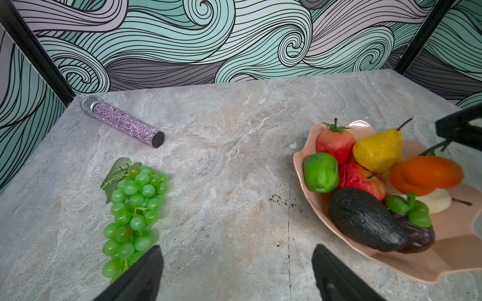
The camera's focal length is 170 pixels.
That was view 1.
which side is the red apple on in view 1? Right
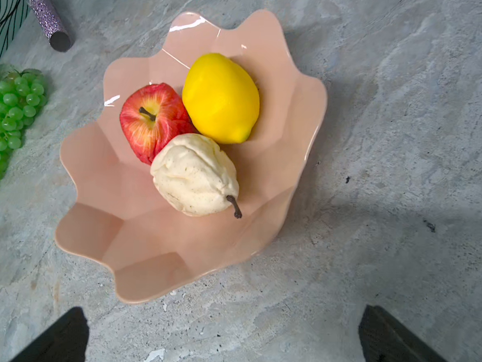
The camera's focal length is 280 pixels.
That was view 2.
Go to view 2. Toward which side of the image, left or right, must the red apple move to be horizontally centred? Right
